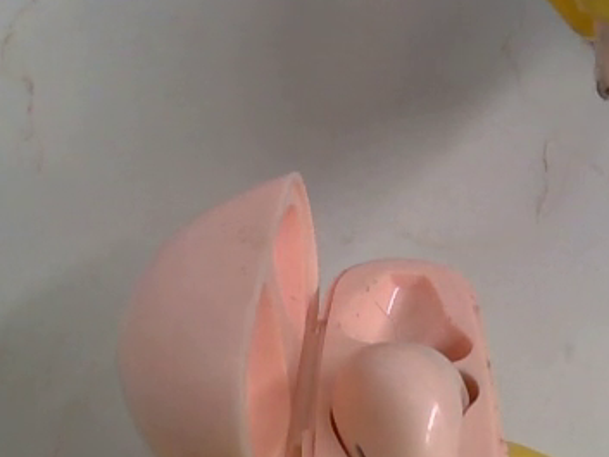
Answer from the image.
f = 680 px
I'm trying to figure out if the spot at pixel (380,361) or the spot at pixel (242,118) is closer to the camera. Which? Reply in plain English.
Looking at the spot at pixel (380,361) and the spot at pixel (242,118), the camera sits closer to the spot at pixel (380,361).
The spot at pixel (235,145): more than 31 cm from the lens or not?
Nope.
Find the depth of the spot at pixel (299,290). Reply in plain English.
The distance from the camera to the spot at pixel (299,290) comes out to 8.6 cm.
